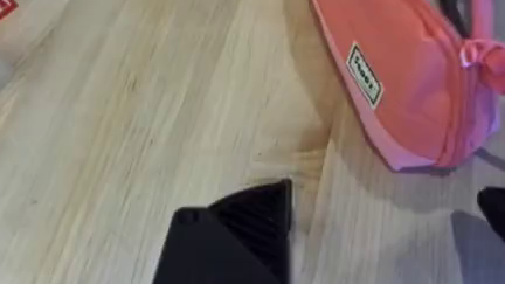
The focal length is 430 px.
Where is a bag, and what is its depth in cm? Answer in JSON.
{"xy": [428, 75], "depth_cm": 19.8}
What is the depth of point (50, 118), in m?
0.302
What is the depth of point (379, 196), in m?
0.261
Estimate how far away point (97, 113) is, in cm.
30.0
